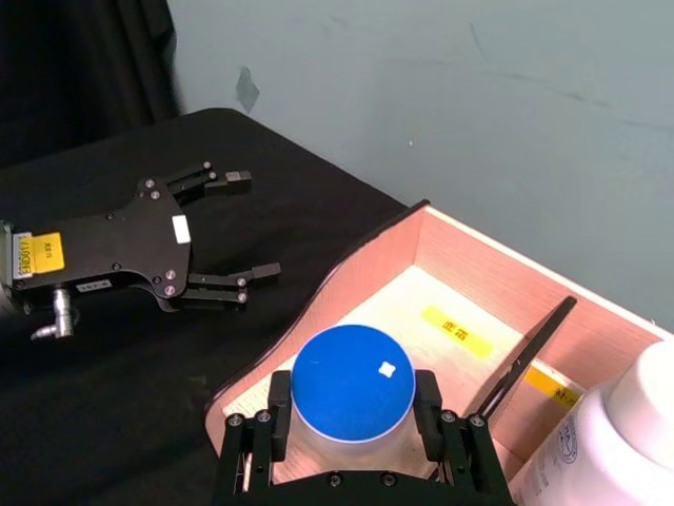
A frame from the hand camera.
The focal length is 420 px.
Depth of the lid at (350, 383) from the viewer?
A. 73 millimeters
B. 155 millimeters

B

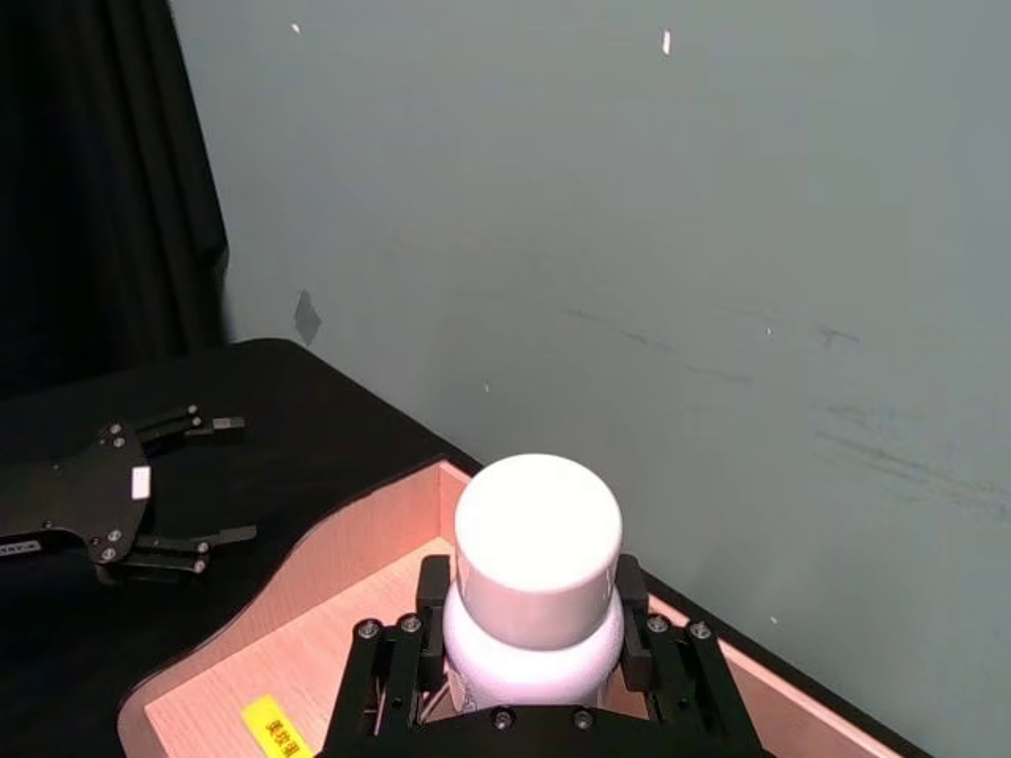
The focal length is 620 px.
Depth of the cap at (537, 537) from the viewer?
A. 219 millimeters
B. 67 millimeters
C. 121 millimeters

C

